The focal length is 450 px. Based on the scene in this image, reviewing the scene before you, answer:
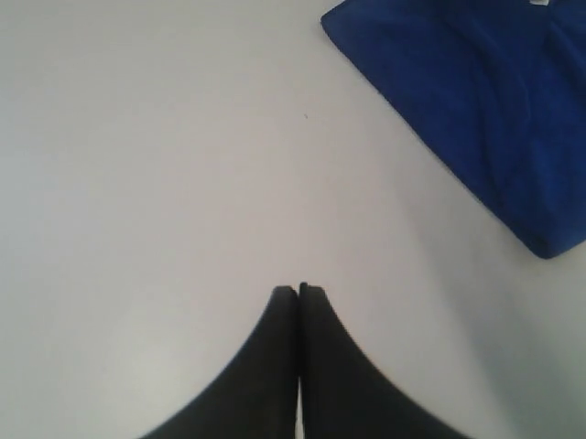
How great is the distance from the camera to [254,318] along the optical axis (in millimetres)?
361

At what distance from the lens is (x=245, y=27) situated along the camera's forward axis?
1.615ft

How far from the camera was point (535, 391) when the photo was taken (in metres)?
0.323

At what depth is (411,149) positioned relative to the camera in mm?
415

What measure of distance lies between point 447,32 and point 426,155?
136 millimetres

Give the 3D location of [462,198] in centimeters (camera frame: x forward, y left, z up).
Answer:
(39.1, -14.8, 0.1)

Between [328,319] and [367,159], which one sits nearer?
[328,319]

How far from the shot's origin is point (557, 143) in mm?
383

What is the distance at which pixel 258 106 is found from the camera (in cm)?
44.8

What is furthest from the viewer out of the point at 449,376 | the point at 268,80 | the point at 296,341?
the point at 268,80

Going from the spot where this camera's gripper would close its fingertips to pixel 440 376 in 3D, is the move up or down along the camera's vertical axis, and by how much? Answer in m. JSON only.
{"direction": "down", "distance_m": 0.098}

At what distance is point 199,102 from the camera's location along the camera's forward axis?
0.455 meters

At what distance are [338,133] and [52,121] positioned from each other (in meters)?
0.287

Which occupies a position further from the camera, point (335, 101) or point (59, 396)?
point (335, 101)

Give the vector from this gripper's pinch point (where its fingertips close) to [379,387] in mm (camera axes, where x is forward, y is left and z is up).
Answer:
(-47, -12, 2)

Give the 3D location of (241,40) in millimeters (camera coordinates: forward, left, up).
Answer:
(485, 54, 170)

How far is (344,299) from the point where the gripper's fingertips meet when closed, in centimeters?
25.0

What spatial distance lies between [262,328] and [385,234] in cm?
30.2

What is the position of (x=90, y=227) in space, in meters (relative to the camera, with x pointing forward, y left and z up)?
(0.407, 0.180, -0.025)

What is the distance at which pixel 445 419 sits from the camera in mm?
320

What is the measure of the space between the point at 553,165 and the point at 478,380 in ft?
0.603

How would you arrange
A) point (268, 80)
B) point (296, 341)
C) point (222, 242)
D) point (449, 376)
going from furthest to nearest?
point (268, 80) > point (222, 242) > point (449, 376) > point (296, 341)

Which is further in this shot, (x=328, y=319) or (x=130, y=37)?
(x=130, y=37)

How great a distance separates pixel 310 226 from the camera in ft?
1.281

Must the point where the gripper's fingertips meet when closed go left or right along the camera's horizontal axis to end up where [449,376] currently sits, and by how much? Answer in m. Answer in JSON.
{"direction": "right", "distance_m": 0.113}

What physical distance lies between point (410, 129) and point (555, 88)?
128 mm

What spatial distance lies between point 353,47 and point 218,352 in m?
0.319
